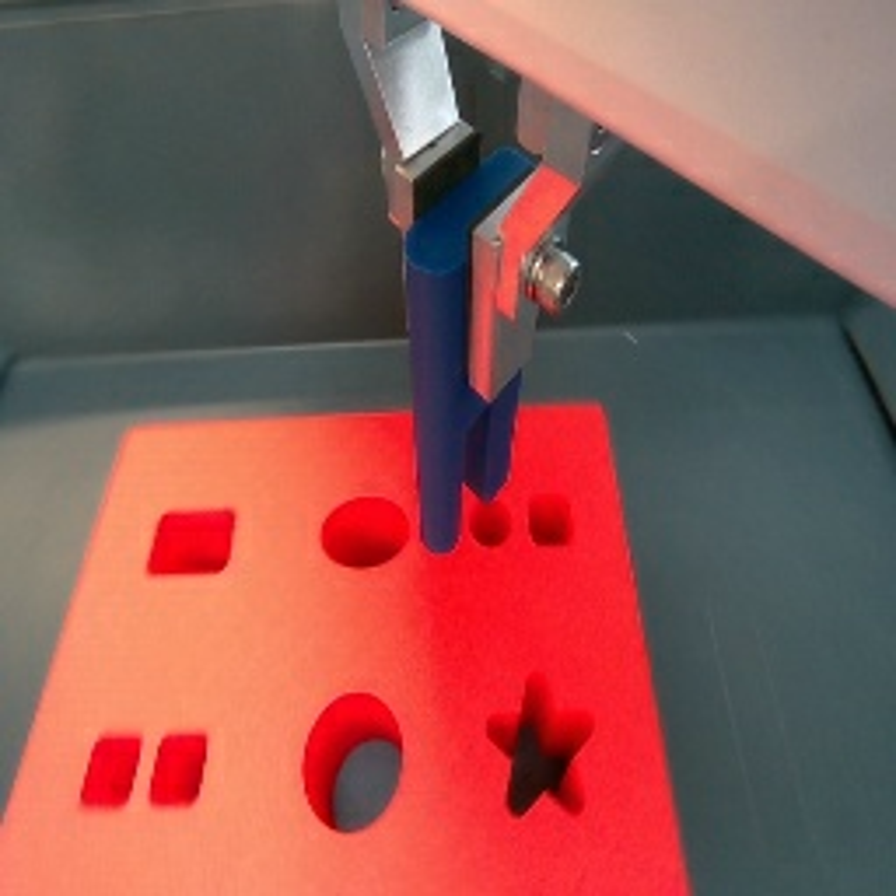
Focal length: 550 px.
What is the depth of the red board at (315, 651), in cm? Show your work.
True size ≈ 22.7 cm
Edge pixels: (57, 651), (645, 651)
Size in pixels = 645 − 57 = 588 px
Distance = focal length × true size / size in pixels = 550 × 22.7 / 588 = 21.2 cm
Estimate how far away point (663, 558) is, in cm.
27.3
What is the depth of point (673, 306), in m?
0.338
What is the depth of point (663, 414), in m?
0.314
